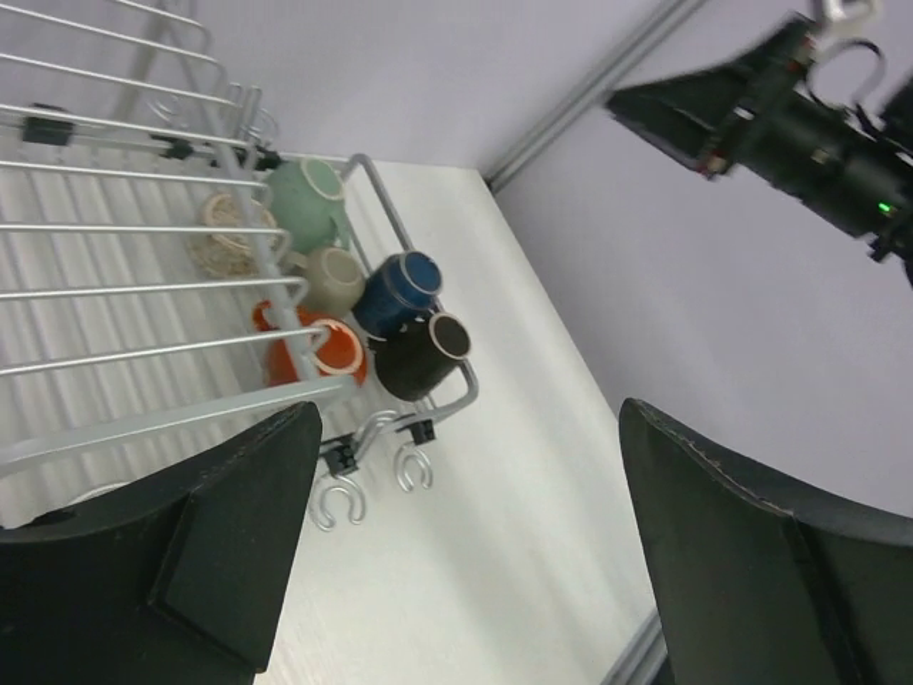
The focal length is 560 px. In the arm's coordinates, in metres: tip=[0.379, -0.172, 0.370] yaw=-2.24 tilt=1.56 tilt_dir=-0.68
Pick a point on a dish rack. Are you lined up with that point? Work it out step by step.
Dish rack: pixel (106, 314)
Going straight down, the gripper lands at: (146, 637)
Error right in the image ≈ -0.110 m
Error up in the image ≈ 0.218 m
Image right, in the arm's axes = (cos(yaw), sin(yaw)) = (cos(-2.24), sin(-2.24)) = (-0.620, -0.784)
Image up, in the arm's axes = (-sin(yaw), cos(yaw)) = (0.784, -0.620)
Move = error right × image right + error up × image up = -0.110 × (-0.620, -0.784) + 0.218 × (0.784, -0.620) = (0.239, -0.049) m
Goal = tip + move = (0.379, -0.172) + (0.239, -0.049) = (0.618, -0.221) m
Distance to move = √(0.239² + (-0.049)²) = 0.244 m
Lined up (within 0.02 m)? 0.244 ≥ 0.02, so no
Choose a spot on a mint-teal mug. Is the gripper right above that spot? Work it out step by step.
Mint-teal mug: pixel (308, 189)
Going straight down, the gripper lands at: (146, 637)
Error right in the image ≈ -0.009 m (as if seen from straight overhead; perspective puts the point's pixel right of the landing spot)
Error up in the image ≈ 0.358 m
Image right, in the arm's axes = (cos(yaw), sin(yaw)) = (cos(-2.24), sin(-2.24)) = (-0.620, -0.784)
Image up, in the arm's axes = (-sin(yaw), cos(yaw)) = (0.784, -0.620)
Move = error right × image right + error up × image up = -0.009 × (-0.620, -0.784) + 0.358 × (0.784, -0.620) = (0.286, -0.215) m
Goal = tip + move = (0.379, -0.172) + (0.286, -0.215) = (0.665, -0.387) m
Distance to move = √(0.286² + (-0.215)²) = 0.358 m
Lined up (within 0.02 m)? 0.358 ≥ 0.02, so no
